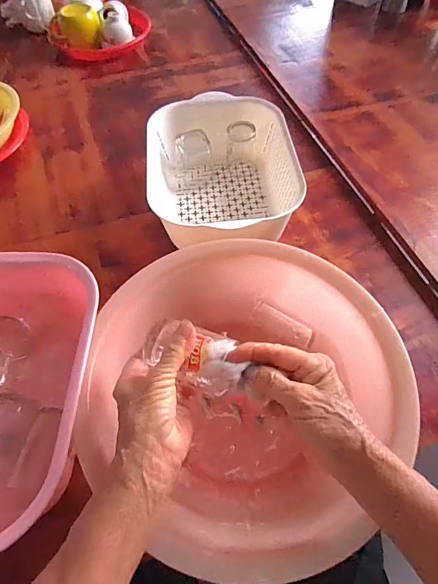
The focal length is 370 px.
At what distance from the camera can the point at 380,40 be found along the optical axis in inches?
38.31

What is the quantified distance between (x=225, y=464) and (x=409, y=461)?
0.19m

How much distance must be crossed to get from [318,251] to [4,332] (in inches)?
17.81

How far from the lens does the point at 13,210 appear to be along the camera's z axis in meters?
0.65

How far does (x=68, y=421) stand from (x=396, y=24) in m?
1.23

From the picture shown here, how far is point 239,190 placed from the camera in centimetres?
65.8

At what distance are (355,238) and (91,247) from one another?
1.373 feet

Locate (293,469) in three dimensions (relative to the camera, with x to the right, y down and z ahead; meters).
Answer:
(0.082, 0.195, 0.414)

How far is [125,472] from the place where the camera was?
0.888ft

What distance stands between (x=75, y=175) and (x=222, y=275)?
1.274 ft

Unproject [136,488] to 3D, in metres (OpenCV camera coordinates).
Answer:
(-0.059, 0.140, 0.270)

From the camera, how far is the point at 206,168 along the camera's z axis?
693 mm

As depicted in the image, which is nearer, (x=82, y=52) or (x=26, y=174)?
(x=26, y=174)

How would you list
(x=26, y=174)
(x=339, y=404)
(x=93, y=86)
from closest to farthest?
(x=339, y=404), (x=26, y=174), (x=93, y=86)

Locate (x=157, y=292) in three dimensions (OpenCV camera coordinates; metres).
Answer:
(-0.075, 0.000, 0.459)

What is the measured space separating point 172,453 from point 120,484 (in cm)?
4.2

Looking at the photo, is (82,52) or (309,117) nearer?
(309,117)

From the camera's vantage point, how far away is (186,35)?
0.97 metres

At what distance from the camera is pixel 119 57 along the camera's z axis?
0.91 metres

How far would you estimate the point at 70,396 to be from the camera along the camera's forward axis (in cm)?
36.0

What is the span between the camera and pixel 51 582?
249mm

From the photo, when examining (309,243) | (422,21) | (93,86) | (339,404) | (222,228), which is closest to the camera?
(339,404)

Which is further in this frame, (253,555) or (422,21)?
(422,21)
